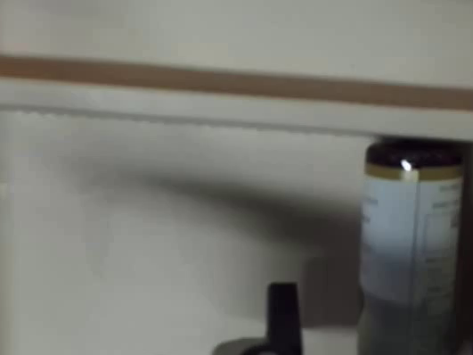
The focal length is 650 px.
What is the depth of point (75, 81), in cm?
16.9
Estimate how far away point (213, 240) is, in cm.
18.2
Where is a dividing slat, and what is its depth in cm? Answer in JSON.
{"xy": [234, 111], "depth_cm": 16.2}
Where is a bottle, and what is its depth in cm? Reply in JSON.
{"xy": [412, 258], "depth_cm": 16.2}
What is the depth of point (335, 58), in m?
0.168
